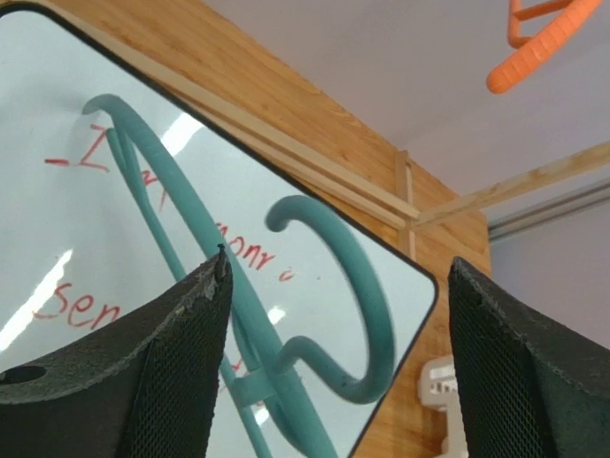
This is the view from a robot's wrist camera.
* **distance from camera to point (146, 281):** 399 mm.
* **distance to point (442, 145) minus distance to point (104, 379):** 864 mm.
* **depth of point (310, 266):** 463 mm.
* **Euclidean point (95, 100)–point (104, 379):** 308 mm.
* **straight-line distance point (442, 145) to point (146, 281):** 660 mm.
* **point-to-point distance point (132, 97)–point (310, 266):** 187 mm.
